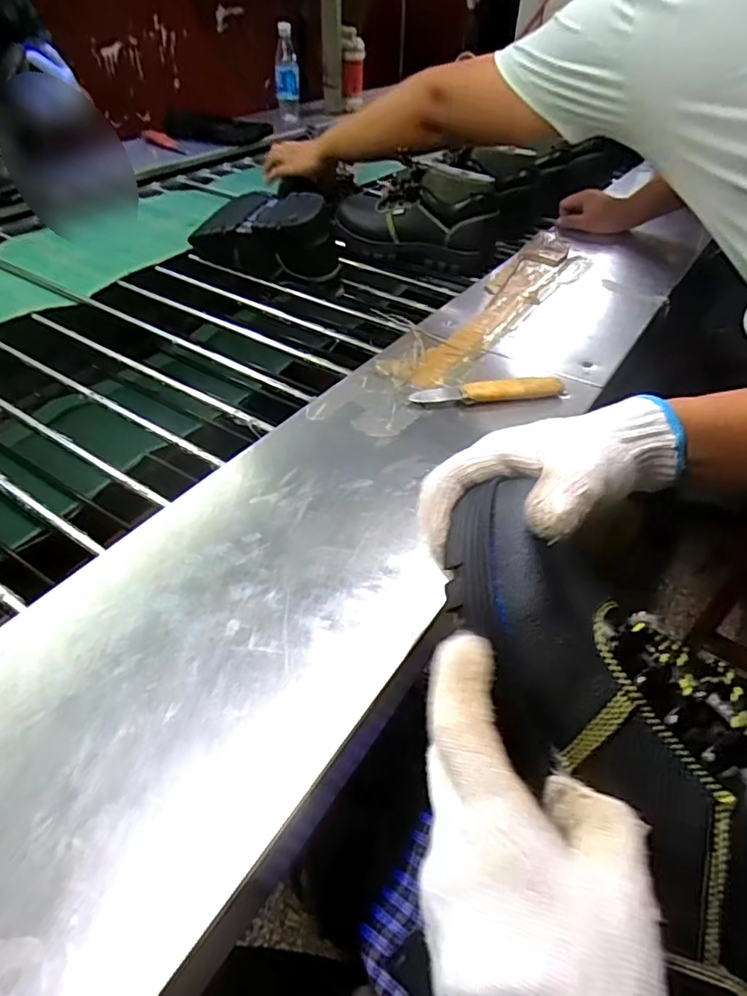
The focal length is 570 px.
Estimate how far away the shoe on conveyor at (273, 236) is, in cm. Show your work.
Opposite edges: (188, 239), (337, 248)
Real span across the view: about 22.3 cm
Span in pixels = sqrt((337 - 188)^2 + (248 - 239)^2) = 149 px
Distance = focal length * real span / span in pixels = 570 * 22.3 / 149 = 85.3 cm
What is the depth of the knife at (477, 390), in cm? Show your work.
Opposite edges: (408, 398), (564, 386)
Real span across the view: about 16.3 cm
Span in pixels = sqrt((564 - 408)^2 + (398 - 386)^2) = 156 px
Distance = focal length * real span / span in pixels = 570 * 16.3 / 156 = 59.6 cm
